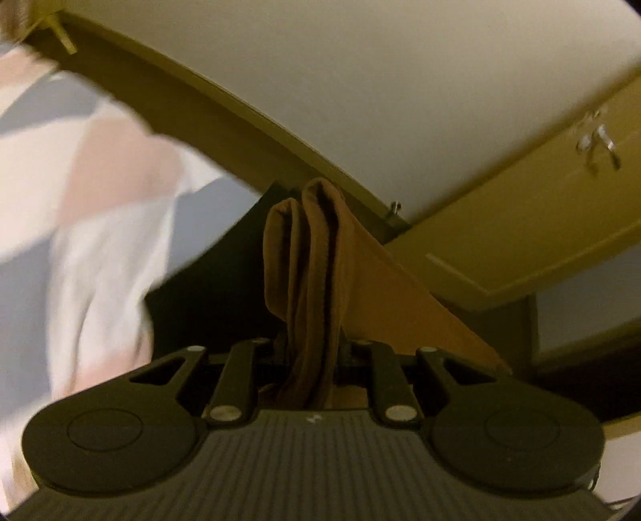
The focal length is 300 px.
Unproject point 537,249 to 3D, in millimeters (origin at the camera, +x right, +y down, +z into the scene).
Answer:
(916, -34, 1003)

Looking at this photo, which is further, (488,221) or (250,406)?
(488,221)

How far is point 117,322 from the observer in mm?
222

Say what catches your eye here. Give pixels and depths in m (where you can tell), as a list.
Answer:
- brown garment (321, 265)
- checked bedcover (79, 192): 0.207 m

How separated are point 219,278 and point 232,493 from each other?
0.246 metres

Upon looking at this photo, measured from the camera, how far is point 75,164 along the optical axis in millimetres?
208

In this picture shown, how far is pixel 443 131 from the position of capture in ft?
3.324

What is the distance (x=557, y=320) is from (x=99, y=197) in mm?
2651

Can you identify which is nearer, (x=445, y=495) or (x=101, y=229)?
(x=445, y=495)

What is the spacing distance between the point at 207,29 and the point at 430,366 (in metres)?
1.308

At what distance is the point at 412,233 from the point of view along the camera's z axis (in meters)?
1.142

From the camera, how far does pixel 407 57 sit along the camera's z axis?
2.696 feet

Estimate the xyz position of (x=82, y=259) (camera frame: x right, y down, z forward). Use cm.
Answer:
(-20.4, 0.1, 20.5)

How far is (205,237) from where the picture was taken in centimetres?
30.0

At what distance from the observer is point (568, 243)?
0.915 meters

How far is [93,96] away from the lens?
0.274m

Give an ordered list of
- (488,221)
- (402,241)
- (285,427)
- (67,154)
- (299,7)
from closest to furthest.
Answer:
(285,427) < (67,154) < (299,7) < (488,221) < (402,241)

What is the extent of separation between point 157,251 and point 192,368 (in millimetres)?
222
